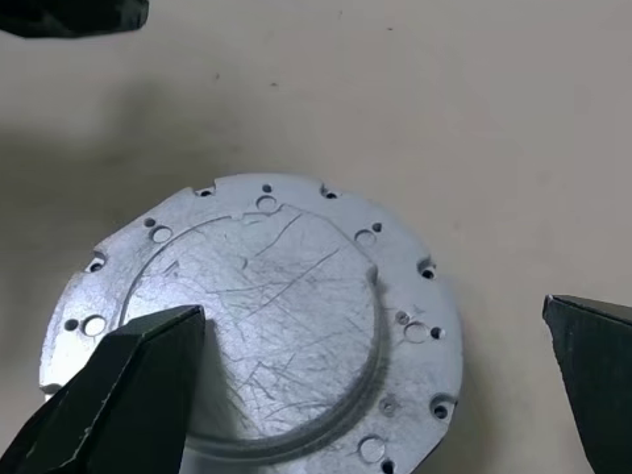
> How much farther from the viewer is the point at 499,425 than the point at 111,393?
2.4 inches
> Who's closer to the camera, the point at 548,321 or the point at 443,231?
The point at 548,321
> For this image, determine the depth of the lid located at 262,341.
4.0 inches
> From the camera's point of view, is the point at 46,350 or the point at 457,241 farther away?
The point at 457,241
